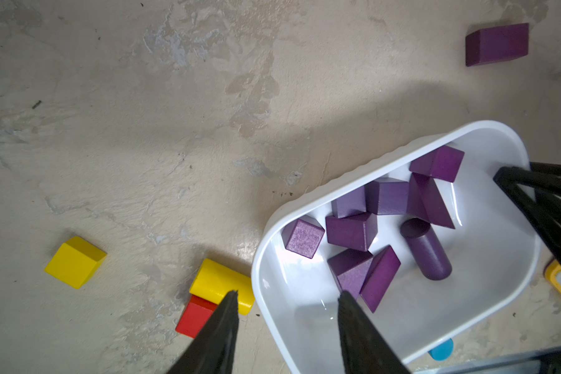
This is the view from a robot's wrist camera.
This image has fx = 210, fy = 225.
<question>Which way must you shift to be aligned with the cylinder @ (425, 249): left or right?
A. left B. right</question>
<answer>B.</answer>
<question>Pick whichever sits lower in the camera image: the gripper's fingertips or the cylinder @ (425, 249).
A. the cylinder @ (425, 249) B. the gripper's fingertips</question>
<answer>B.</answer>
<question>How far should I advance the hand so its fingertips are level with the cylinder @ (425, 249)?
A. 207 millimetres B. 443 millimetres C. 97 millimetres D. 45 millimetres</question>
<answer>C.</answer>
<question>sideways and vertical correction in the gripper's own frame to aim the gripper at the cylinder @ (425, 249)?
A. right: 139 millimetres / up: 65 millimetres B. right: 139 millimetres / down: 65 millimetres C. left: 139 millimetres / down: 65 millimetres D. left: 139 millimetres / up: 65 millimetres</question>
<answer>B.</answer>
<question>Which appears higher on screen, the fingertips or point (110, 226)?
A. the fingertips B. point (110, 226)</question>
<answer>B.</answer>
